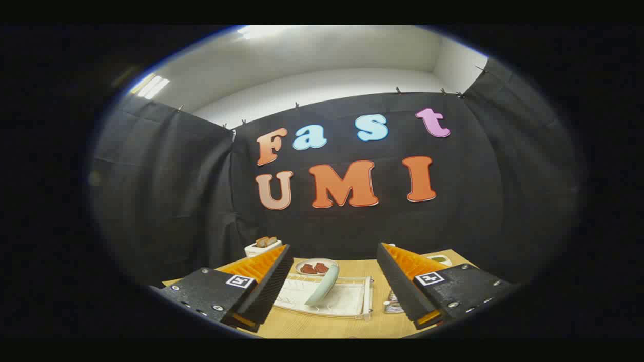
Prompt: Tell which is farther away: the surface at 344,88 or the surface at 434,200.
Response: The surface at 344,88

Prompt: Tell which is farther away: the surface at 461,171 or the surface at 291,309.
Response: The surface at 461,171

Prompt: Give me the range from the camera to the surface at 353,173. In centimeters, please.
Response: 84.2 cm

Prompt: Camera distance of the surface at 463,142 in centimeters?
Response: 68.0 cm

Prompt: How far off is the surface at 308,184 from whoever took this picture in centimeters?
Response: 91.1 cm

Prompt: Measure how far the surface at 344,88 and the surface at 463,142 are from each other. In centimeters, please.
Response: 92.5 cm

